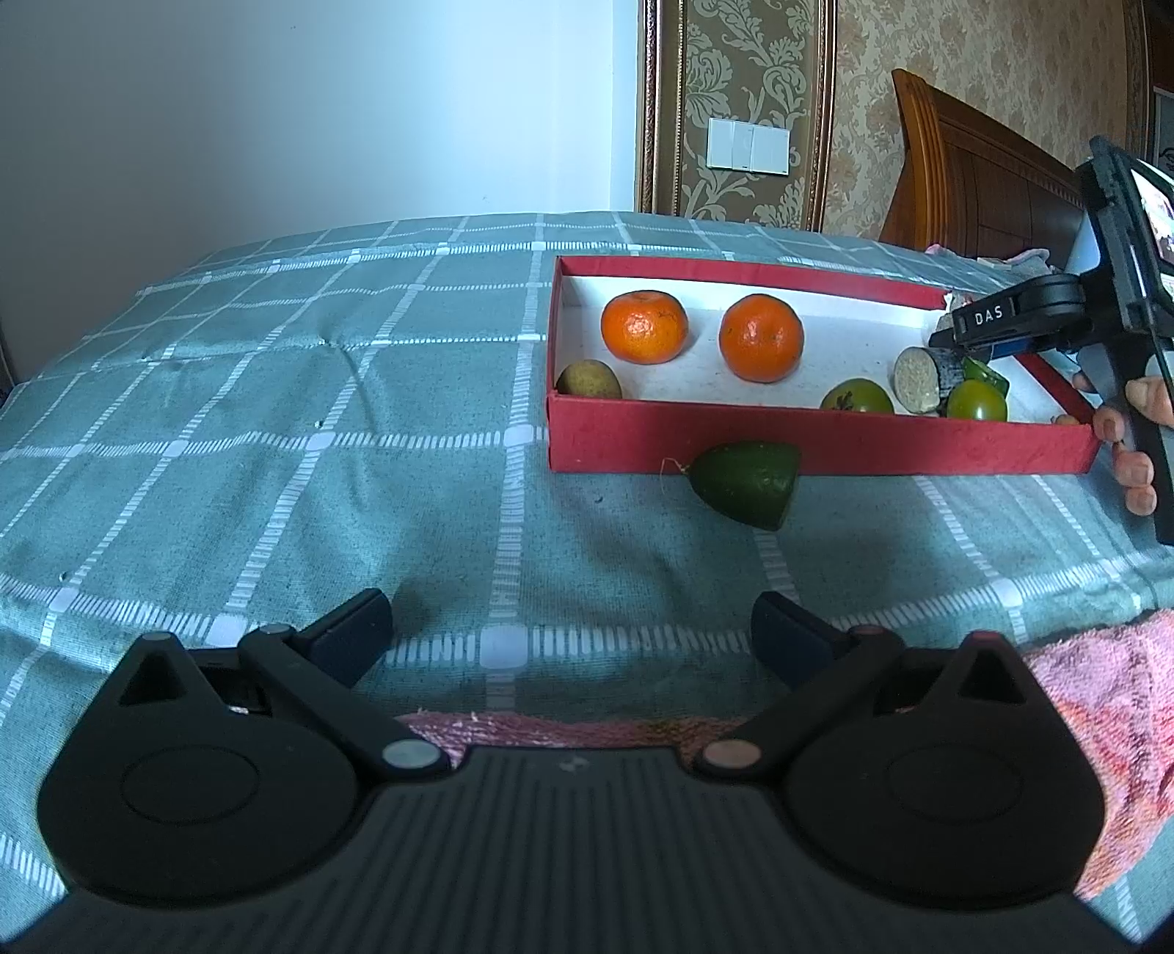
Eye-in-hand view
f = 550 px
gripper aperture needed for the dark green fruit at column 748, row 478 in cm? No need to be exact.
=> About 3 centimetres, judging by the image.
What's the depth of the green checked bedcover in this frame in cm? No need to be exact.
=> Depth: 24 centimetres.
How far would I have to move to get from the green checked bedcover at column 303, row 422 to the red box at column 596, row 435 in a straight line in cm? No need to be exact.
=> roughly 14 centimetres
